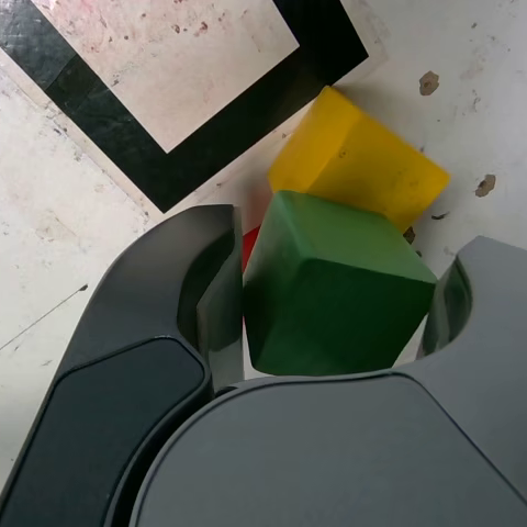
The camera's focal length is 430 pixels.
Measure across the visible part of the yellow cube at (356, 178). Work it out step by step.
Real size ≈ 5.0 cm
Endpoints: (295, 133), (414, 221)
Size in the image = sqrt((414 - 295)^2 + (221 - 133)^2) = 148 px
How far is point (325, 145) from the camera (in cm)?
12.9
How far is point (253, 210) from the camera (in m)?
0.172
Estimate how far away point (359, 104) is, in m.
0.151
